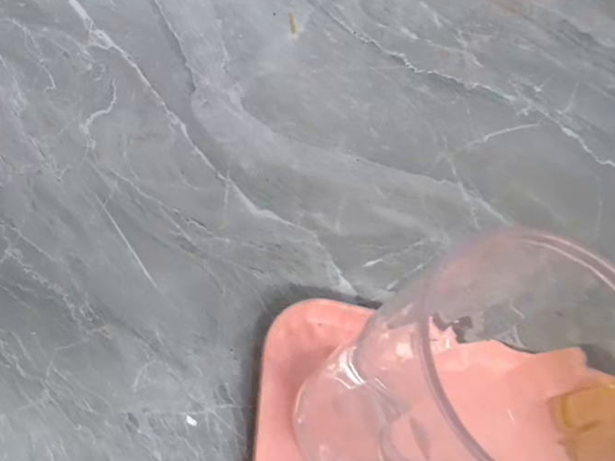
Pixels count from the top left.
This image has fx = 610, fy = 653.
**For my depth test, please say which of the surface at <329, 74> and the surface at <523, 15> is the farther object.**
surface at <523, 15>

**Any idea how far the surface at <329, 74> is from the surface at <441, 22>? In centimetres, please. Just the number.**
10.2

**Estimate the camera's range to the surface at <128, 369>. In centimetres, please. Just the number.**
30.8

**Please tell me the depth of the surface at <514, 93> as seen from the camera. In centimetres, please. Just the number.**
48.5

